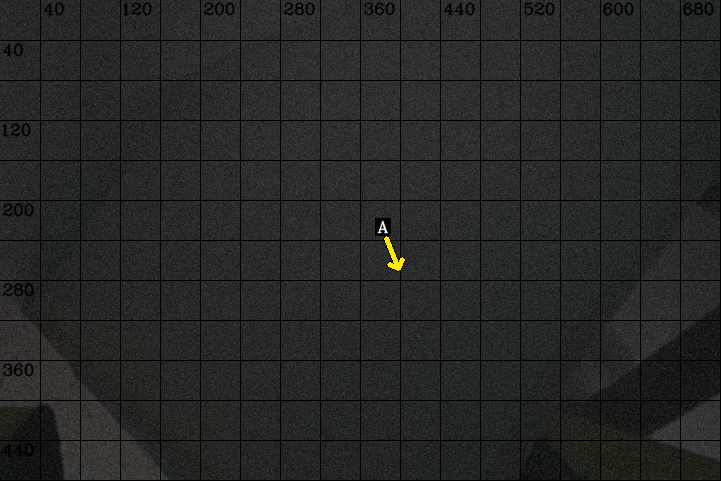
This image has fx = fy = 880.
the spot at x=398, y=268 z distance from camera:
12 cm
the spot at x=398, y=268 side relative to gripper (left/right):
Right
